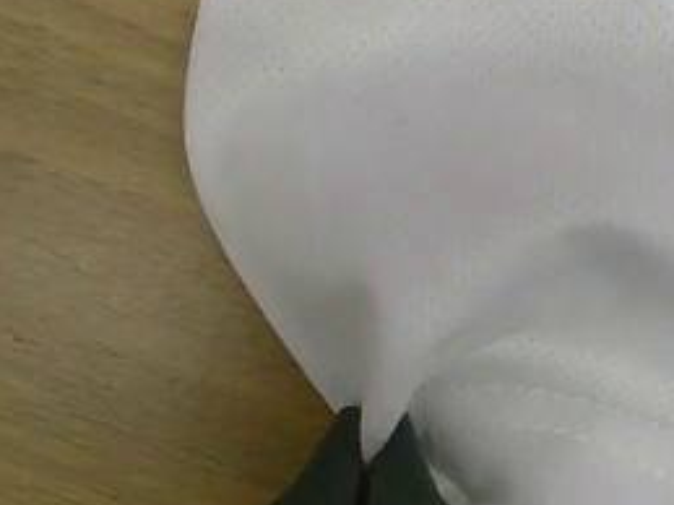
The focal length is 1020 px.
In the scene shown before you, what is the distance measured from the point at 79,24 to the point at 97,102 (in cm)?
1.1

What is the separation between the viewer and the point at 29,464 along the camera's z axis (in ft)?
0.513

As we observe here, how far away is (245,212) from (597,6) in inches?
2.17

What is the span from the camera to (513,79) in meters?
0.138

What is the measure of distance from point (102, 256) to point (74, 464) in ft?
0.108

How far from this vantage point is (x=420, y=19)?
0.137 meters

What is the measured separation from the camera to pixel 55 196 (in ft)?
0.485

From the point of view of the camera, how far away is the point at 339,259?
0.466 feet

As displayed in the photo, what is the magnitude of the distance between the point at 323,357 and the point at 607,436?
4.4cm

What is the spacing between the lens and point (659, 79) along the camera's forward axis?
5.37 inches

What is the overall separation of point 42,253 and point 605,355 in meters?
0.082

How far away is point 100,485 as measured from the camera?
157 millimetres

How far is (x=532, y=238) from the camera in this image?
13.9 centimetres

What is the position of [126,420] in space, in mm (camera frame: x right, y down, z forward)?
(-31, 25, 154)

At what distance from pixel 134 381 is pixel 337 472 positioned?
4.7 centimetres

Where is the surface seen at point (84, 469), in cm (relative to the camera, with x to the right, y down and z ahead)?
(-3.8, 3.3, 15.6)

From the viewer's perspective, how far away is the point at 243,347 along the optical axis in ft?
0.497

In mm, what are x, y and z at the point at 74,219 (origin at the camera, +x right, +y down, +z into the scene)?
(-37, -4, 148)
